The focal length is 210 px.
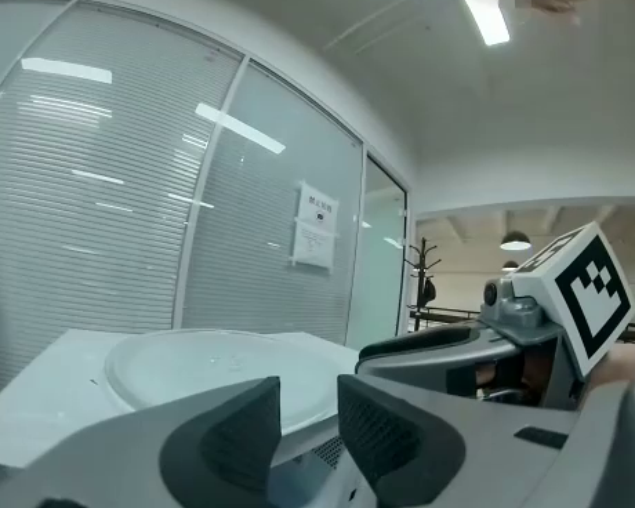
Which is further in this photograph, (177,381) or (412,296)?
(412,296)

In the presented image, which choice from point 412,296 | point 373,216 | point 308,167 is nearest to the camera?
point 308,167

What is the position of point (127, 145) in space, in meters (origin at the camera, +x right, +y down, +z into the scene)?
(-0.710, -0.435, 0.576)

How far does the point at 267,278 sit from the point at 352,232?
0.74 m

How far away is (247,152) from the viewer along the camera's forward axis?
944 millimetres

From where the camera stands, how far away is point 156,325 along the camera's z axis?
24.88 inches

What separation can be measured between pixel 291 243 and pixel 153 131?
82.3cm

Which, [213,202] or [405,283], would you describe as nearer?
[213,202]

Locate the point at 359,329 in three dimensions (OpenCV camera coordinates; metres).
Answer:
(0.330, 0.576, 1.525)

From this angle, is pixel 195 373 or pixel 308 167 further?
pixel 308 167

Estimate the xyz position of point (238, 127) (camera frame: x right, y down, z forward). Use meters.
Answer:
(-0.379, -0.629, 0.911)

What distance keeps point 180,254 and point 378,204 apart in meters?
1.61

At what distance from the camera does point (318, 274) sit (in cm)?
122.3

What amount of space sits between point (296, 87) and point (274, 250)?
106.9 centimetres

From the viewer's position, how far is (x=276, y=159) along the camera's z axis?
1058 mm

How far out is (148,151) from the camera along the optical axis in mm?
635

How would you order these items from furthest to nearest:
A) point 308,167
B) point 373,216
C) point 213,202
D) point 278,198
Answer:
point 373,216 → point 308,167 → point 278,198 → point 213,202

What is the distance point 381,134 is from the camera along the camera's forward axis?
186.2 cm

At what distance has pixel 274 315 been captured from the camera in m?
1.00

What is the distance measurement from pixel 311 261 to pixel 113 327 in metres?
0.98

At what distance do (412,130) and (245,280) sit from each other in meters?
2.79

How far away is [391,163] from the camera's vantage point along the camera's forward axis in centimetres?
194.1

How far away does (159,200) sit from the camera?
26.42 inches
